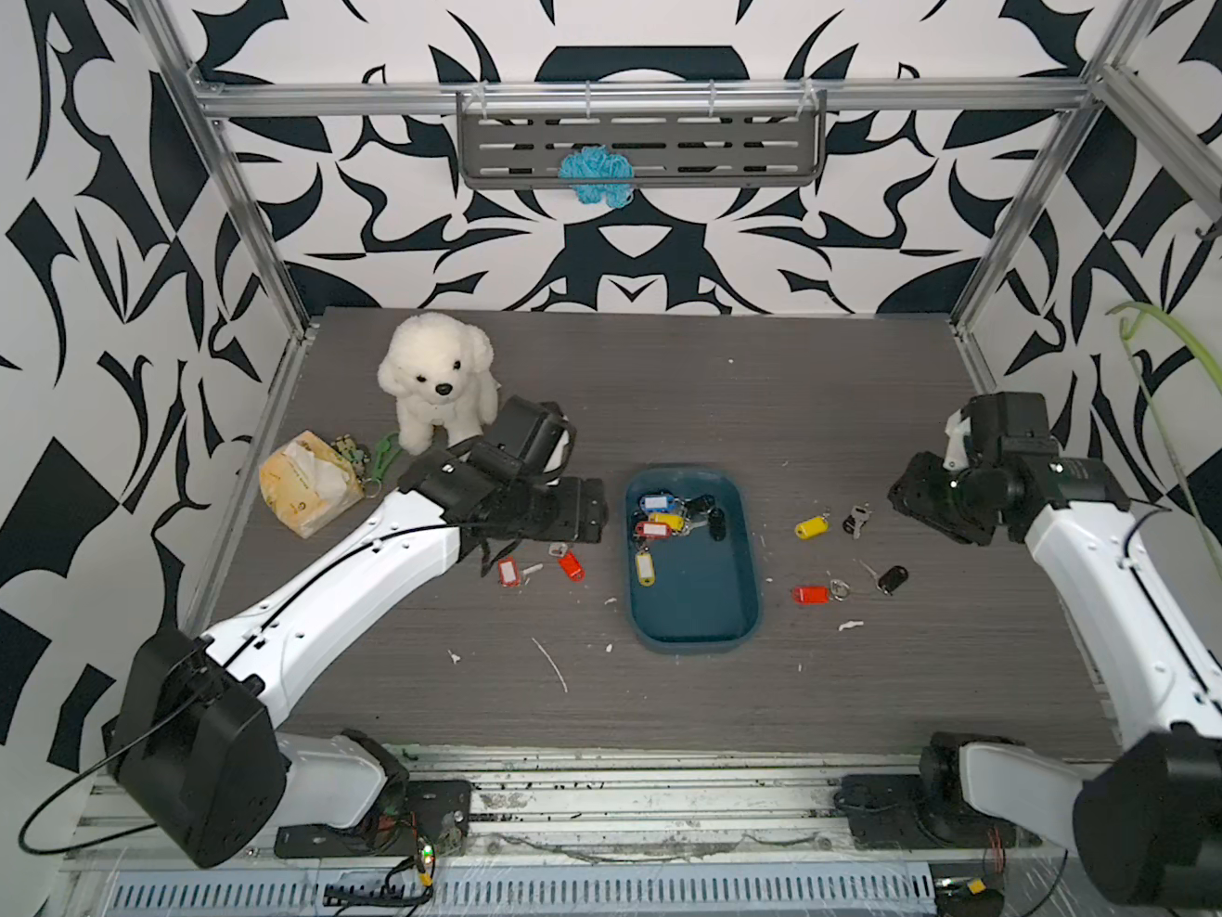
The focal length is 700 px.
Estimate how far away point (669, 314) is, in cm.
125.7
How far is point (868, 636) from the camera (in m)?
0.887
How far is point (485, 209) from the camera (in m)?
1.092
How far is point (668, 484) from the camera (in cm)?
101.5
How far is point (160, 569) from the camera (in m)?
0.898
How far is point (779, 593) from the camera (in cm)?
91.9
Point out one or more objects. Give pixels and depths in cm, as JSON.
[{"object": "teal plastic storage box", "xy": [709, 597], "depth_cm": 90.0}, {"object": "red tag key", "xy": [839, 591], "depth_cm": 91.6}, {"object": "white cable duct", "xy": [454, 887], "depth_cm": 71.7}, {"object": "green hoop", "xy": [1189, 331], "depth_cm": 75.9}, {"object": "green keychain bundle", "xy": [369, 467], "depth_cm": 102.7}, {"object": "blue scrunchie", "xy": [589, 161], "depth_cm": 92.0}]
